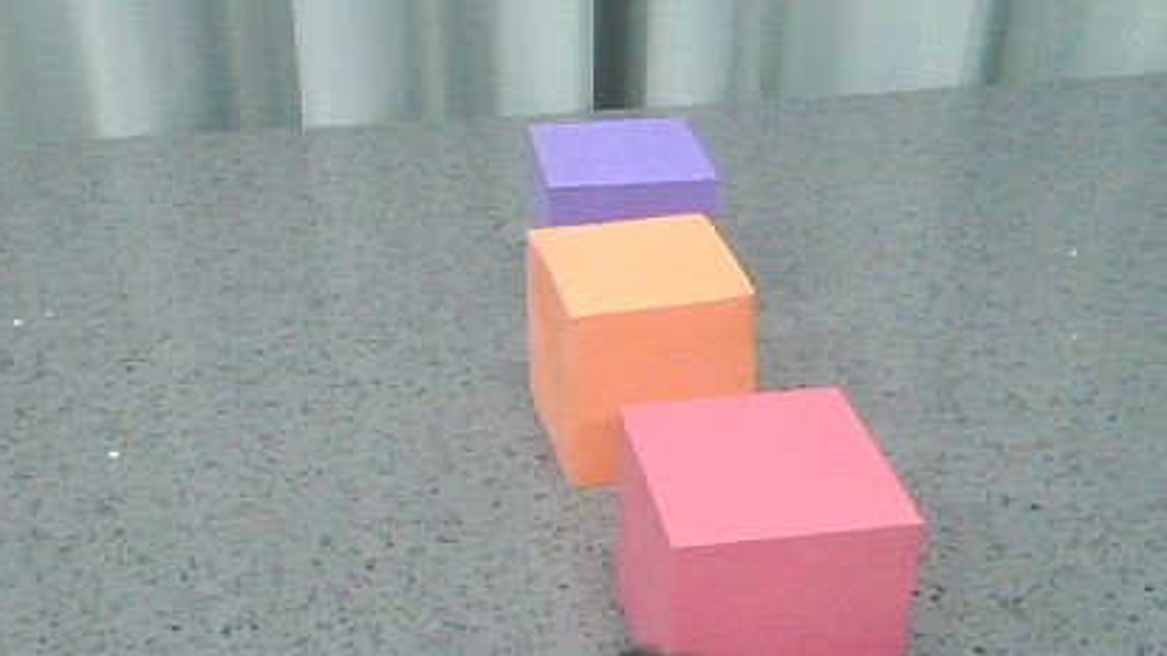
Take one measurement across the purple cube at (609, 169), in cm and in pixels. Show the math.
Actual span ≈ 6.3 cm
Edges: (531, 176), (709, 162)
Apparent span = √((709 - 531)² + (176 - 162)²) = 179 px
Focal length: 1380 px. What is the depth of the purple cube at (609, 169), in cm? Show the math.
Depth = focal length · actual span / apparent span = 1380 · 6.3 / 179 = 48.6 cm
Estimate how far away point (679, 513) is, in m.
0.317
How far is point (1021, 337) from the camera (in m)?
0.509
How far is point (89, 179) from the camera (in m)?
0.620
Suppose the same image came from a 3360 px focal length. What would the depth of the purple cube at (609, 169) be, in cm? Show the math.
Depth = focal length · actual span / apparent span = 3360 · 6.3 / 179 = 118.3 cm
